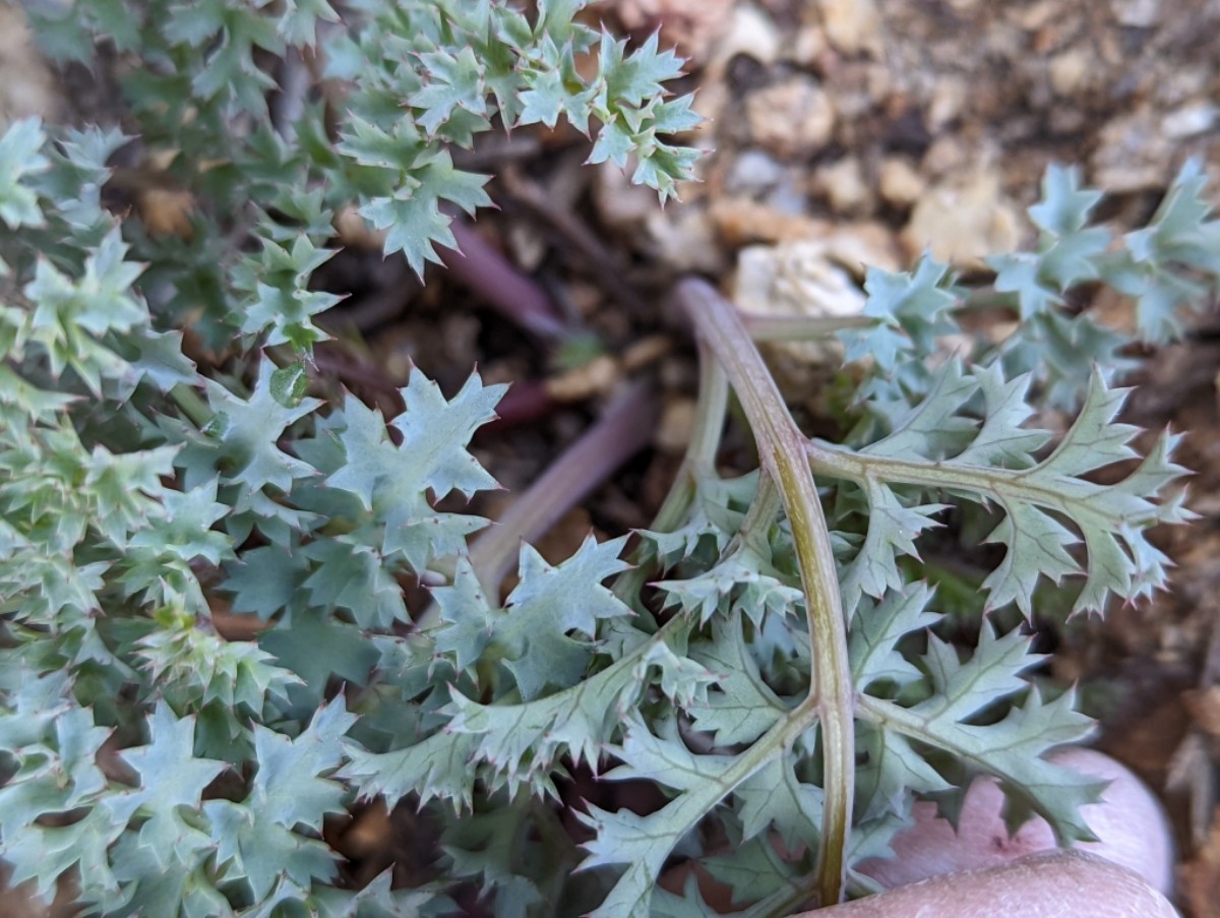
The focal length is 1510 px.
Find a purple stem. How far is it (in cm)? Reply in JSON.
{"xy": [567, 482], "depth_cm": 15.7}
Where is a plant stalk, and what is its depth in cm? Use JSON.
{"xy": [807, 557], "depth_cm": 12.7}
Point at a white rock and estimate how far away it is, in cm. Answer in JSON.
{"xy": [963, 221], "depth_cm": 16.2}
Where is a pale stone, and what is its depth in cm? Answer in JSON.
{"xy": [795, 290], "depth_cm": 16.0}
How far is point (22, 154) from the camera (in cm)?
11.4
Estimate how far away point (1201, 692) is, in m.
0.15
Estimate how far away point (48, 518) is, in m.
0.12
